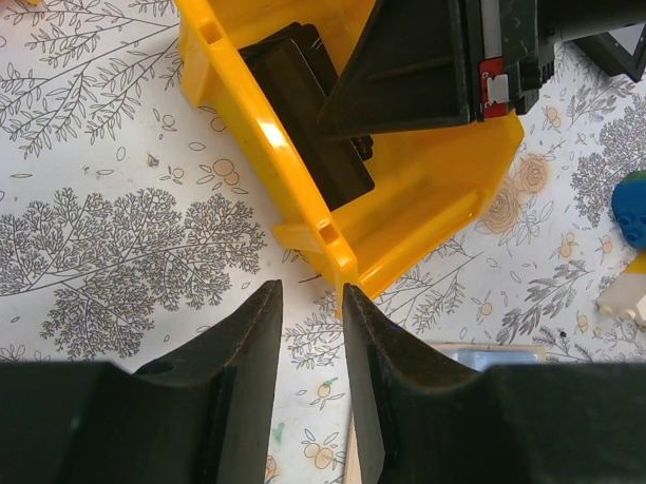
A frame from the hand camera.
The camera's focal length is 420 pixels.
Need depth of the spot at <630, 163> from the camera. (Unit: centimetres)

35.3 cm

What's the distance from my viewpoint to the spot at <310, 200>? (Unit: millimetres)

166 mm

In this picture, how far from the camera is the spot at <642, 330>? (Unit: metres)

0.360 m

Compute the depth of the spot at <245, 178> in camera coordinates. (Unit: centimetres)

23.5 cm

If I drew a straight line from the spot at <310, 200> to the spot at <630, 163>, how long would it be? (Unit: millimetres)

331 mm

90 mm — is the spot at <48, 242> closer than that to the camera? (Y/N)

N

